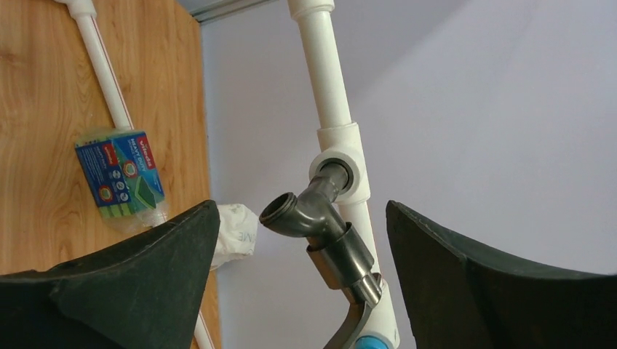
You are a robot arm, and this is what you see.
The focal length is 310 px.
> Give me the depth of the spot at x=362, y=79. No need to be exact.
About 721 mm
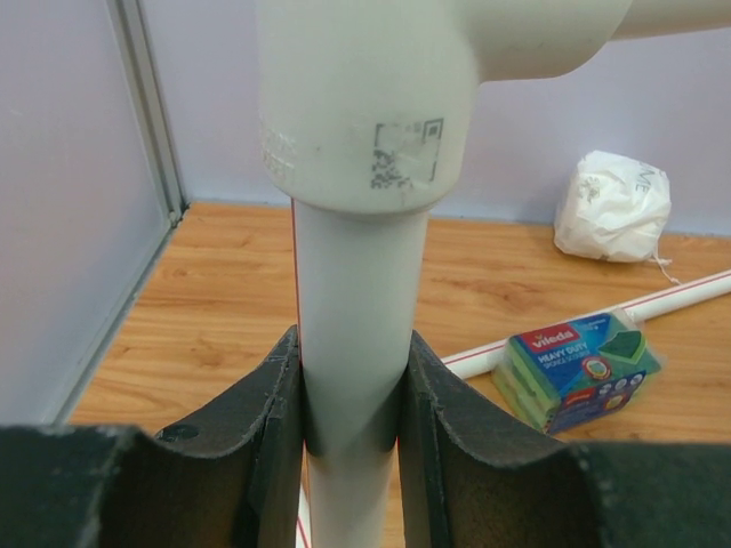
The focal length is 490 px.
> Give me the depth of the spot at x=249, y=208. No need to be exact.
About 697 mm
